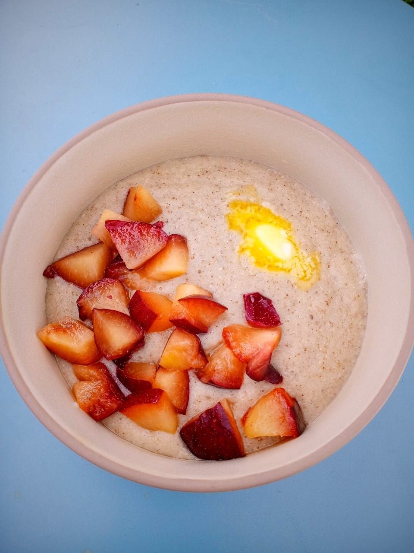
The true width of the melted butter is 2.0 cm.
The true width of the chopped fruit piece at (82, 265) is 1.3 cm.
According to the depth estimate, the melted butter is 28.1 cm from the camera.
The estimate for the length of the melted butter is 4.4 cm.
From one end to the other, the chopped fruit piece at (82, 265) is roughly 2.6 cm.
